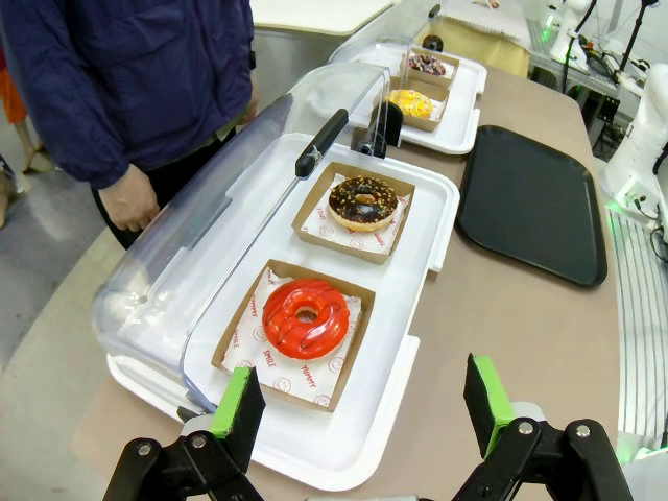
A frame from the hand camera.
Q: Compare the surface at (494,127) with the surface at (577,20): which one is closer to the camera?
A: surface at (494,127)
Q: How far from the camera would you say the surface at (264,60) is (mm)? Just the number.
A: 2058
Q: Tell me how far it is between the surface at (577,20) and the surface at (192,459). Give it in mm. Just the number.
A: 2192
